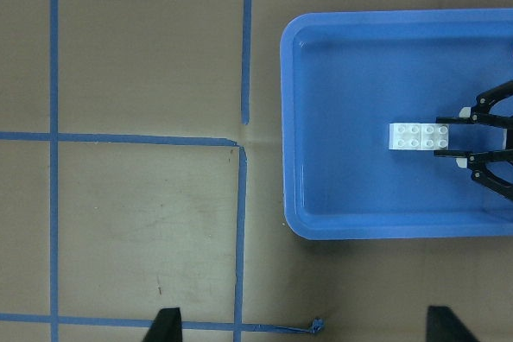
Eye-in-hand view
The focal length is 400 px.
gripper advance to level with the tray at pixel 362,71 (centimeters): 34.7
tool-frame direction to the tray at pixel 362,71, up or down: up
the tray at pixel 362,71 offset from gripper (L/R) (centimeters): right by 9.5
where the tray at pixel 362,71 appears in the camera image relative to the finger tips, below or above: above
